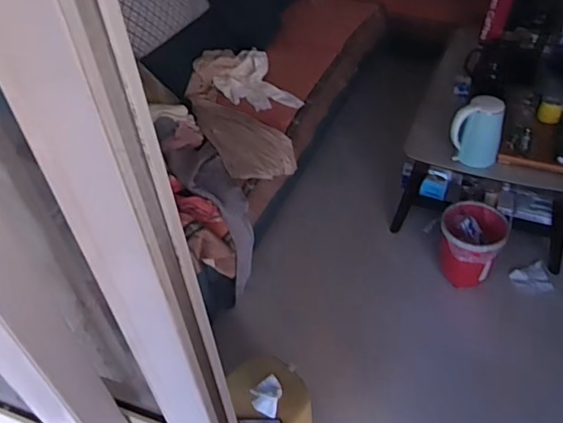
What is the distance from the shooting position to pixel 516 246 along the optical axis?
81.69 inches

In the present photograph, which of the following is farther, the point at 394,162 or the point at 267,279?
the point at 267,279

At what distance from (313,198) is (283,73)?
0.643 meters

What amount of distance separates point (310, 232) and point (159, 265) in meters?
2.054

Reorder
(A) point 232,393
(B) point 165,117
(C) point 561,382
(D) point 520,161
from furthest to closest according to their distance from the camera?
1. (B) point 165,117
2. (D) point 520,161
3. (C) point 561,382
4. (A) point 232,393

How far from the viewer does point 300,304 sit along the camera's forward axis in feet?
7.862

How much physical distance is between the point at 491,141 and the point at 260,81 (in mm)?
1113

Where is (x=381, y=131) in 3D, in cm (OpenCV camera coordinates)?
(47.0, -37.6, 233.9)

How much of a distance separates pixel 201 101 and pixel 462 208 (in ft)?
4.107

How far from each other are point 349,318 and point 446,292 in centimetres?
48.4

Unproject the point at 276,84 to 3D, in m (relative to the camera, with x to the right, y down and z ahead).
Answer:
(-0.021, -0.611, 2.427)

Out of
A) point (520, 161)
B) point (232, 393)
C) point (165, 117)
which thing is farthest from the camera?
point (165, 117)

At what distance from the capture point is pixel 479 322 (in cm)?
185.1

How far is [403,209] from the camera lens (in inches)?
84.63

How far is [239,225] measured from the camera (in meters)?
1.792

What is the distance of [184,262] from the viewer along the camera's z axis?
0.408m

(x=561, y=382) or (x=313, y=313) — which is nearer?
(x=561, y=382)

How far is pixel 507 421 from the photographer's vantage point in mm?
1718

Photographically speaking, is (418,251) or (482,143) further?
(418,251)

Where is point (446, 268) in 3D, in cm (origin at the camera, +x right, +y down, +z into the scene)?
(65.7, 22.6, 197.8)

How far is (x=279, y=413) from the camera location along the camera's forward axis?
1364 mm

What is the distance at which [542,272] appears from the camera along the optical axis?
1.908m

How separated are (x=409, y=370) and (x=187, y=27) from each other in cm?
191.2
